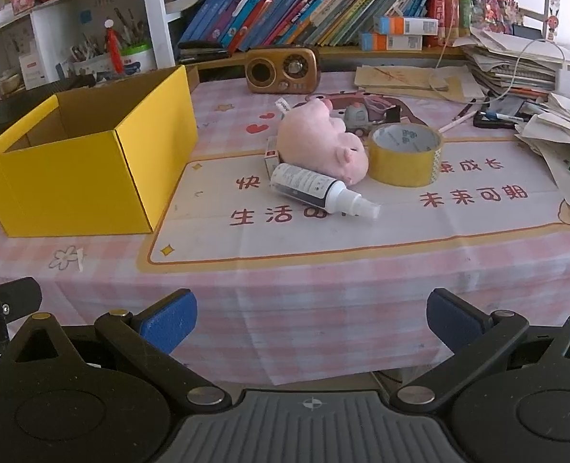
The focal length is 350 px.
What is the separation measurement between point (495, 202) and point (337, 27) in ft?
2.015

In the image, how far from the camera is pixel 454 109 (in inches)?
21.08

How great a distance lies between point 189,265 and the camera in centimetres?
31.9

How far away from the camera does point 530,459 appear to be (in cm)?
3.5

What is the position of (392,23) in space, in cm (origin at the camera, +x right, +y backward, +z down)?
(23.5, -67.3, -46.2)

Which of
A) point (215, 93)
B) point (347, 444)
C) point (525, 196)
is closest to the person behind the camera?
point (347, 444)

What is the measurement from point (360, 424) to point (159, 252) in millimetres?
317

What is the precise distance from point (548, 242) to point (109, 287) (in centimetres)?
43.3

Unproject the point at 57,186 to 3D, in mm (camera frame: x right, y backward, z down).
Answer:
(-240, -319, -43)

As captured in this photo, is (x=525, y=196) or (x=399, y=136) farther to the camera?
(x=399, y=136)

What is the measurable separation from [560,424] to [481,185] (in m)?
0.384

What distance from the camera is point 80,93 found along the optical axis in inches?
18.10

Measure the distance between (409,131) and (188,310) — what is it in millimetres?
376

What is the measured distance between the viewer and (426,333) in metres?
0.333

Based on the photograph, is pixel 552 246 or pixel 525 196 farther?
pixel 525 196

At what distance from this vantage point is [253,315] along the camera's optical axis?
1.040 ft

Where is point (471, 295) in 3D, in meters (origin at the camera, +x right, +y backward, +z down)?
(0.170, -0.295, 0.062)

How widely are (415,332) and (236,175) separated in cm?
26.9

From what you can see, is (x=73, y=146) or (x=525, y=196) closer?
(x=73, y=146)

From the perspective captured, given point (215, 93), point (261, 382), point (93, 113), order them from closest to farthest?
point (261, 382)
point (93, 113)
point (215, 93)

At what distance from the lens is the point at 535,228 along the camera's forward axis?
0.304 metres

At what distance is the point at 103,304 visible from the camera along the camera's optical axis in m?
0.326

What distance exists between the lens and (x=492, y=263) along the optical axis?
280 mm
